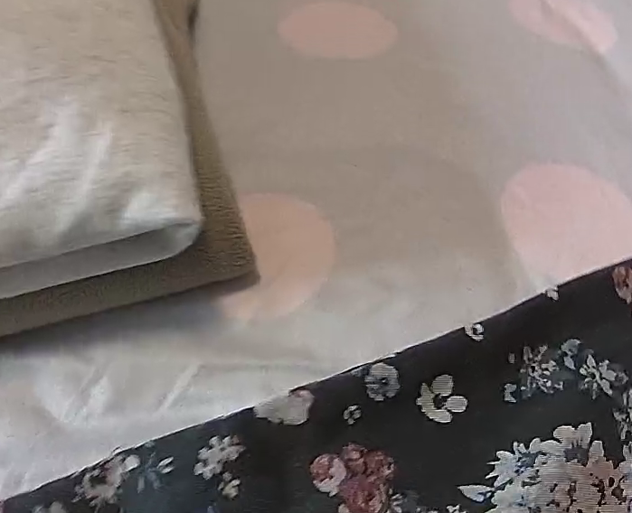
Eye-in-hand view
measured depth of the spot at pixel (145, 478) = 22.1 cm
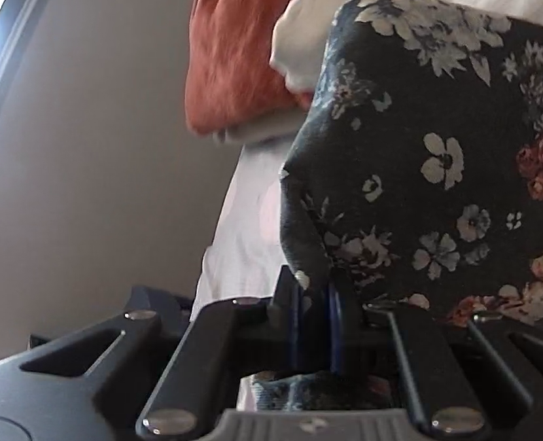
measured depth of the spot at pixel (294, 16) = 35.3 cm
